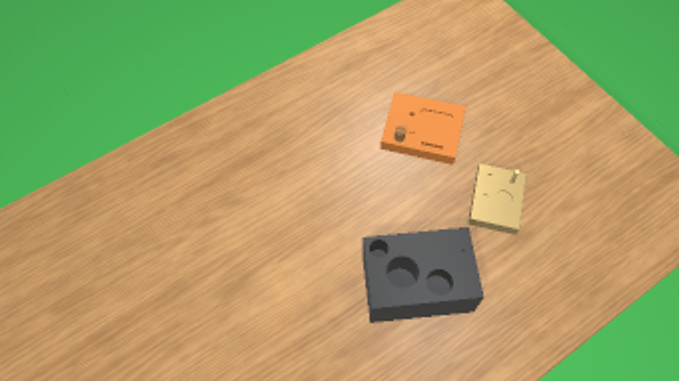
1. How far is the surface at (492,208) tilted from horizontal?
3 deg
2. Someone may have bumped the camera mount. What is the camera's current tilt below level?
63 deg
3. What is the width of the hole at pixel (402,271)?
4.6 centimeters
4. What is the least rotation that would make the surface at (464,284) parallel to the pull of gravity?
89 deg
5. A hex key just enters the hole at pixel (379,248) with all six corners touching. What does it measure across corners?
2.7 centimeters
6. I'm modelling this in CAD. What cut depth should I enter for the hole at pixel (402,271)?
5.2 centimeters
